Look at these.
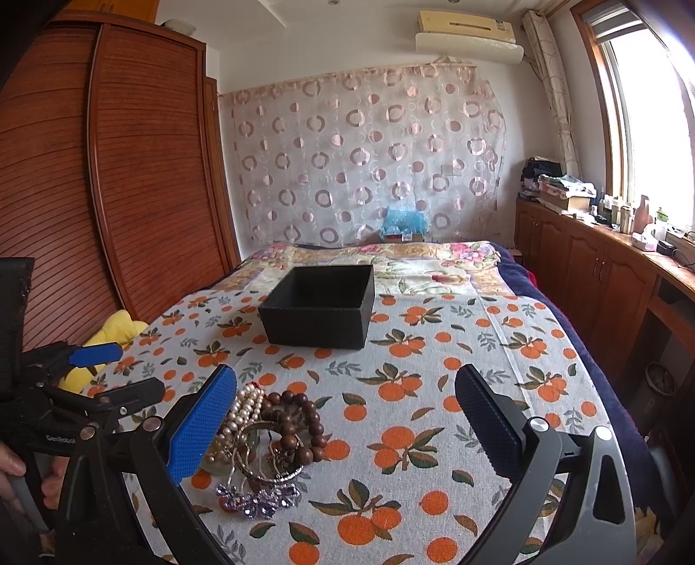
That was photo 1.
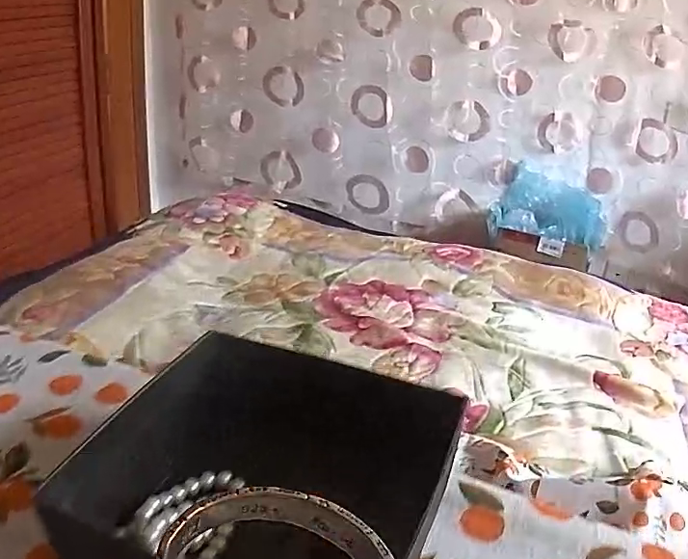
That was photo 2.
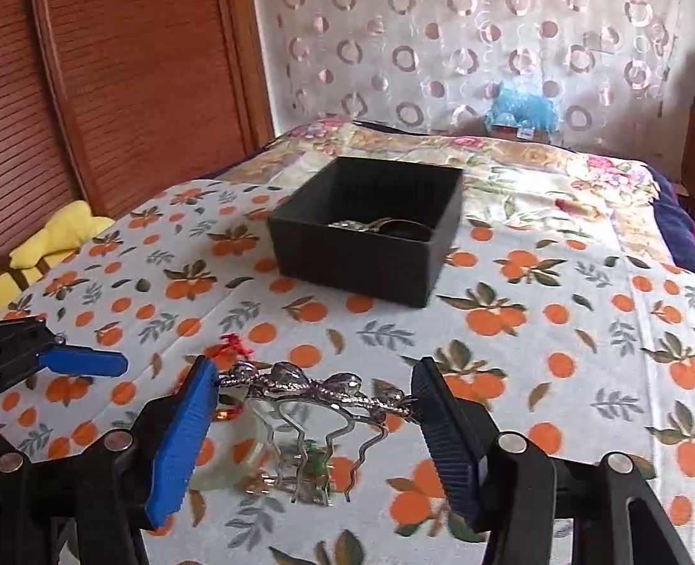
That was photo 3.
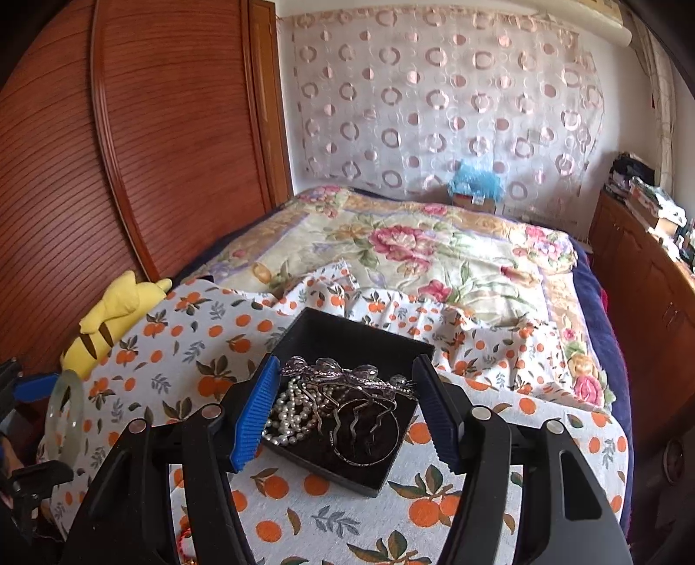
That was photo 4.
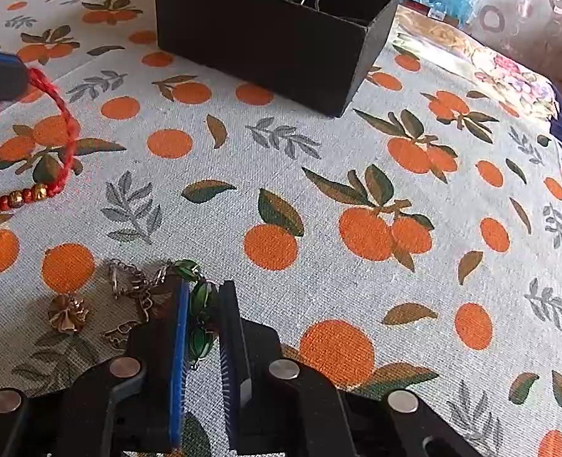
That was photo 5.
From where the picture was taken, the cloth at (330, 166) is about 0.182 meters away.
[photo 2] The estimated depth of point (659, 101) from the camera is 1.688 meters.
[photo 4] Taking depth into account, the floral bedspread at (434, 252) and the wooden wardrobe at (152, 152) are 1.068 meters apart.
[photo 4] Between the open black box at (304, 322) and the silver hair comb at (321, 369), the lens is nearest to the silver hair comb.
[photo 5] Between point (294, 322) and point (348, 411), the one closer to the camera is point (348, 411).
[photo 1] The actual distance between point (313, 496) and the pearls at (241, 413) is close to 0.096 meters.
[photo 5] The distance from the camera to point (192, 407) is 0.108 meters.
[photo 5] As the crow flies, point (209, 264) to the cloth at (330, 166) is 0.079 meters.
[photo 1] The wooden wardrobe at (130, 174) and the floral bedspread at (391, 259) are 1.288 meters apart.
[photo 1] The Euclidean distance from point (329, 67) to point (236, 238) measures 1.786 meters.
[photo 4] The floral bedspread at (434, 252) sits 0.938 meters from the camera.
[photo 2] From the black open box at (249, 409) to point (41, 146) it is 1.064 meters.
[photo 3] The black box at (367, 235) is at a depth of 0.259 meters.
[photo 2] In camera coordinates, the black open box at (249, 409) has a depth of 0.277 meters.
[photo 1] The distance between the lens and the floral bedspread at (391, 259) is 1.372 meters.
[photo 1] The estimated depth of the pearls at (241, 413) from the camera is 0.209 meters.
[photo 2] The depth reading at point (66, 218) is 1.217 meters.
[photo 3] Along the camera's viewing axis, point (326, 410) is 0.220 meters out.
